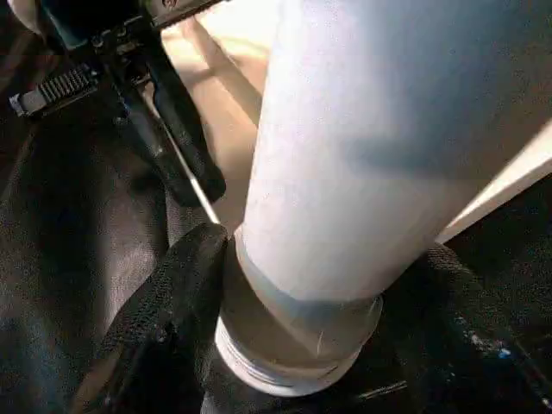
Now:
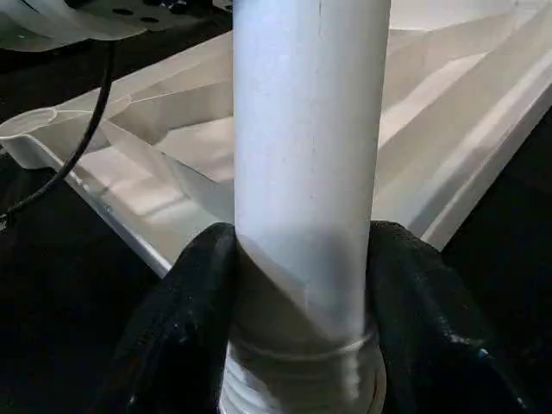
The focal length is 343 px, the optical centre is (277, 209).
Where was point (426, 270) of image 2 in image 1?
on the gripper
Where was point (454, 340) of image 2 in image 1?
on the gripper
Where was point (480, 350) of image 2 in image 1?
on the gripper
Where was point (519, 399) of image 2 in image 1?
on the gripper
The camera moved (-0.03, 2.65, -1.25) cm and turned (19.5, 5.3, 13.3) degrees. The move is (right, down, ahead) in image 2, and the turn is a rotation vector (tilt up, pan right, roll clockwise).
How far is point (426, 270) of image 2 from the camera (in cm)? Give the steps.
Match in image 1: it moves with the camera, so can't triangulate
Estimated depth ~ 7.6 cm
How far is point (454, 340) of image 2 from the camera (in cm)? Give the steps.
Match in image 1: it moves with the camera, so can't triangulate
Estimated depth ~ 6.1 cm
